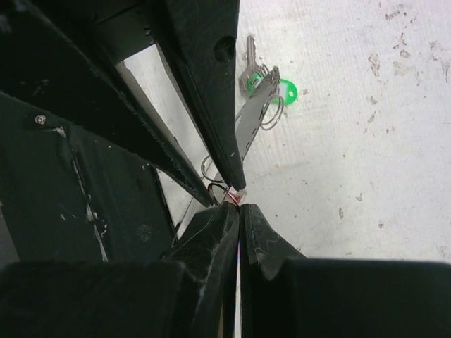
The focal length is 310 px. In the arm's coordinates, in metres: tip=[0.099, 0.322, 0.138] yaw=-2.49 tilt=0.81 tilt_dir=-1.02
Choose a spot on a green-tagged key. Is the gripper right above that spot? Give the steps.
Green-tagged key: at (289, 93)
Going straight down, the gripper lands at: (226, 178)
Gap right in the image ≈ 0.059 m
Gap up in the image ≈ 0.079 m
Image right, in the arm's axes = (cos(yaw), sin(yaw)) = (cos(-2.49), sin(-2.49)) = (-0.795, -0.606)
Image up, in the arm's axes = (-sin(yaw), cos(yaw)) = (0.606, -0.795)
Move = gap right × image right + gap up × image up = 0.059 × (-0.795, -0.606) + 0.079 × (0.606, -0.795) = (0.001, -0.099) m
Goal = tip + move = (0.099, 0.322) + (0.001, -0.099) = (0.100, 0.223) m
Distance to move = √(0.001² + (-0.099)²) = 0.099 m
Lined up (within 0.02 m)? 0.099 ≥ 0.02, so no
